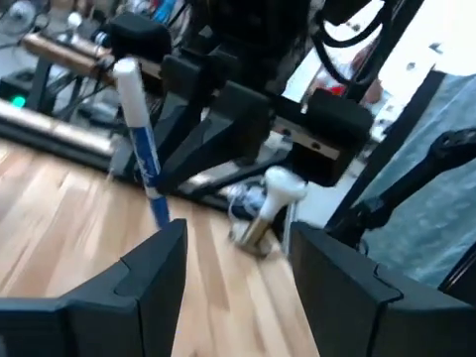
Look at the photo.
(1) left or right to line up w/ the blue marker at <126, 72>?
Solution: Left
(2) Based on the wrist camera, what up or down move of the end effector aligns it with the blue marker at <126, 72> in centimeters? Round it.
Solution: Up by 5 cm
(3) From the tips of the fingers, how far forward along the approach axis is the blue marker at <126, 72> in centimeters? Round it.
Solution: 4 cm
